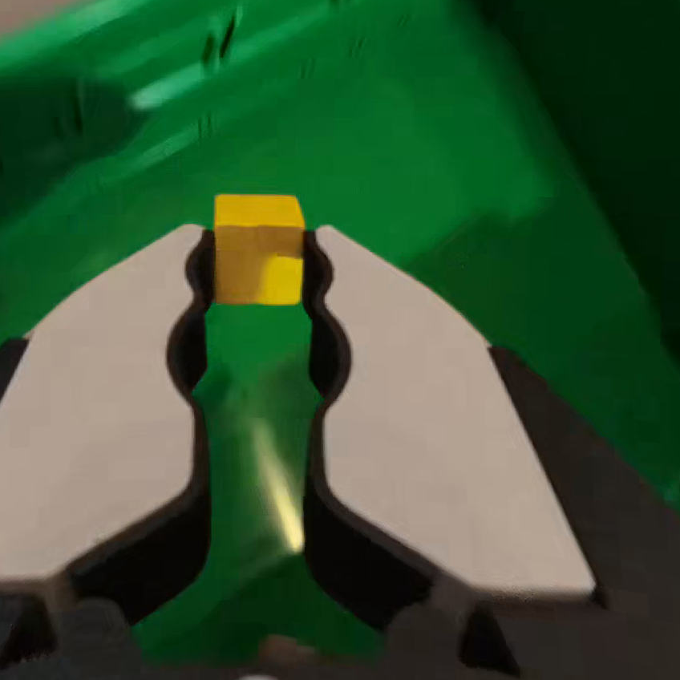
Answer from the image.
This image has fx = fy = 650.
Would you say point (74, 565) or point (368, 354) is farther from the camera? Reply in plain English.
I think point (368, 354).
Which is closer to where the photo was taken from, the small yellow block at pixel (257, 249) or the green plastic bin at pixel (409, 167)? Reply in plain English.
The small yellow block.
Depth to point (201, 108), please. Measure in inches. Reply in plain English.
It's about 8.1 inches away.
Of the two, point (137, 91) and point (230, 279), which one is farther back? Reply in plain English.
point (137, 91)
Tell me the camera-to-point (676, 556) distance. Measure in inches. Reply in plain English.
Depth: 3.0 inches.
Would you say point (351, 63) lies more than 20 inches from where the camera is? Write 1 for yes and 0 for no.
0
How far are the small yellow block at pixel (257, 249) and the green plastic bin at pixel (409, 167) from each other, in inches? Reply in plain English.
roughly 5.4 inches
